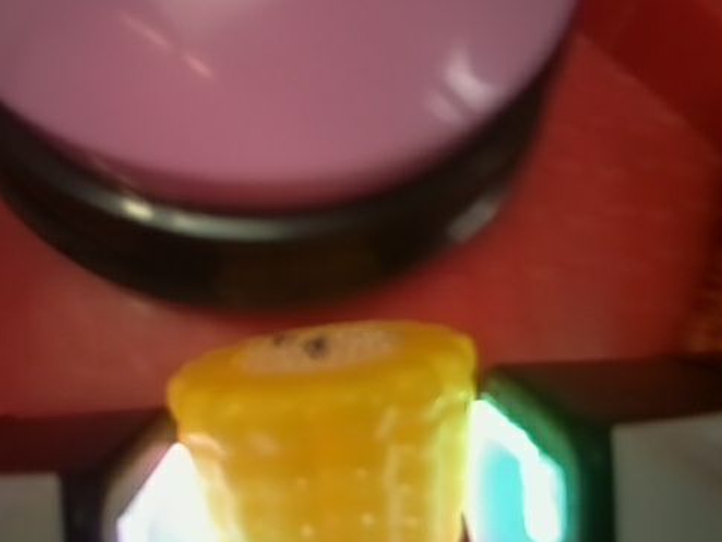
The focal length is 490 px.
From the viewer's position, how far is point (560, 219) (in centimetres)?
8.2

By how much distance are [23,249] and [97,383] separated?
2.3 centimetres

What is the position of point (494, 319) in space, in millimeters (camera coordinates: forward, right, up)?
(78, 21, -8)

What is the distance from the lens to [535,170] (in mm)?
83

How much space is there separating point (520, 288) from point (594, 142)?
30mm

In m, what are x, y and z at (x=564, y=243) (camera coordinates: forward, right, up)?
(0.082, 0.034, 0.005)

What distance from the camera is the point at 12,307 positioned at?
67 millimetres

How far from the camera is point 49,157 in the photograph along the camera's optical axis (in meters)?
0.04

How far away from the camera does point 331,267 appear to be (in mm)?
55

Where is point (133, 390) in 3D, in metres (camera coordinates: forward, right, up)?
(0.068, -0.032, -0.017)

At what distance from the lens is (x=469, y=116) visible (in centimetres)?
4.6

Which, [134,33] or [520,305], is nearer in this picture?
[134,33]

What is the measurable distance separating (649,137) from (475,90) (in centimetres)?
5.9

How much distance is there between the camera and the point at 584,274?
0.08 m

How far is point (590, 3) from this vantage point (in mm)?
86

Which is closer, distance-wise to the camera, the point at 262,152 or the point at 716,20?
the point at 262,152

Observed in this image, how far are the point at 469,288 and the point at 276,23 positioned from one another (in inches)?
1.96

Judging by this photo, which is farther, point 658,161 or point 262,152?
point 658,161

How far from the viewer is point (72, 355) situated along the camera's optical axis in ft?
0.22

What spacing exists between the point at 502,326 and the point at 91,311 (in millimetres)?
62
